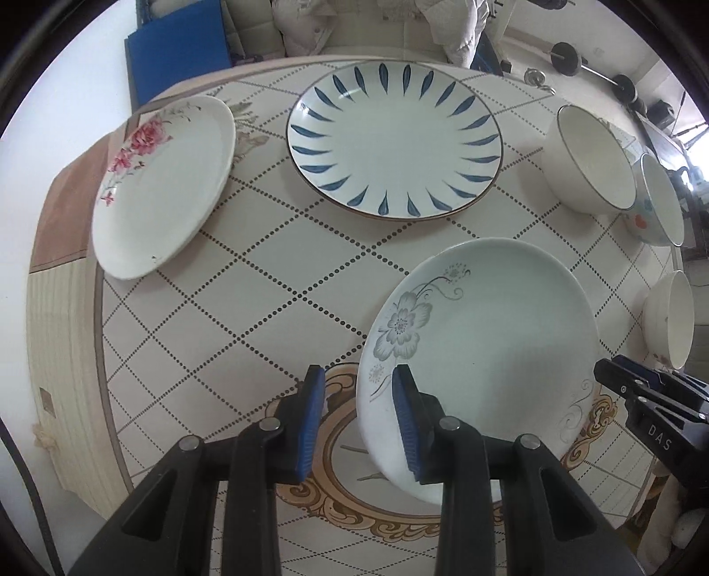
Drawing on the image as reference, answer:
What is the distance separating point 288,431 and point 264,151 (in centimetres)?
23.5

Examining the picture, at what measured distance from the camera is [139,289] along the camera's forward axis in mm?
212

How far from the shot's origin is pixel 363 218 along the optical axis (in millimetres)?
206

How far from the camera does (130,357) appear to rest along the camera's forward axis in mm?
209

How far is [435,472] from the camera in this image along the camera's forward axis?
64 mm

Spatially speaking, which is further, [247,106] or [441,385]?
[247,106]

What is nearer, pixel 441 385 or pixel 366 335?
pixel 441 385

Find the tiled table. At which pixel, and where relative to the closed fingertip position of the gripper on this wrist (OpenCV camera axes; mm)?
(275,275), offset (-63, -55, 75)

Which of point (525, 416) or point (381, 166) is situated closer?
point (525, 416)

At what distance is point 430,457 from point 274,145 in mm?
258

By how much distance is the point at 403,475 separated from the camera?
0.142 metres

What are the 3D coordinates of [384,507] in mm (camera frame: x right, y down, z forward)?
(25, 184, 190)

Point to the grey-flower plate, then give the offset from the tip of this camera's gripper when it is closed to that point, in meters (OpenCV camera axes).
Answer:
[482, 336], offset (0.088, -0.010, 0.044)

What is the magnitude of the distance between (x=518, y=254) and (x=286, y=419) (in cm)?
16.2

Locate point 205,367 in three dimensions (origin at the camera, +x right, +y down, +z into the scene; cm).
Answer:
(-13.0, 5.8, 20.4)

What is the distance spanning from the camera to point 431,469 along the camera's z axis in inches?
2.52

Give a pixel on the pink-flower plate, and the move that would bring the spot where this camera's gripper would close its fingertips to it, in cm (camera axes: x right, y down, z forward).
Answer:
(163, 186), offset (-20.6, -15.8, 8.7)

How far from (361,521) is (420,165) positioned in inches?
12.68

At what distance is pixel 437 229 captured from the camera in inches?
7.96

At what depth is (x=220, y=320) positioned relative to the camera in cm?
20.6
